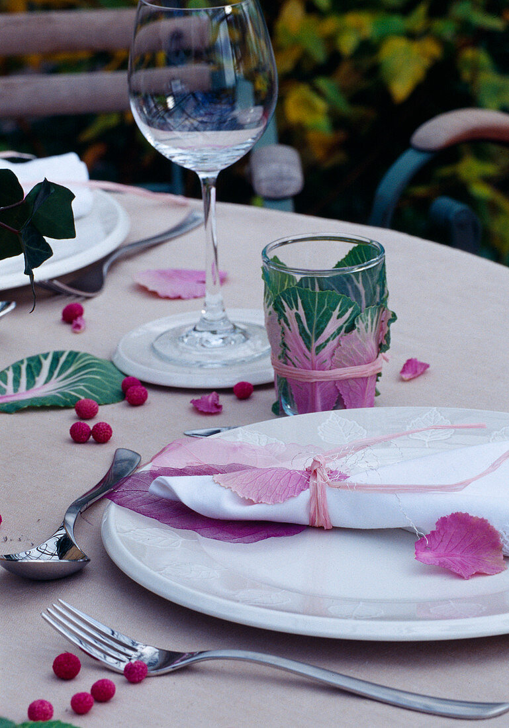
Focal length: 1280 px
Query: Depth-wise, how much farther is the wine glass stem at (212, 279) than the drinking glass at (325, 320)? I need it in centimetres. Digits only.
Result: 12.7
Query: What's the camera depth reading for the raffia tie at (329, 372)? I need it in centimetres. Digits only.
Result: 74.5
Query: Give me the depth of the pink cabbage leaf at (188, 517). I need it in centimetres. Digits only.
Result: 65.4
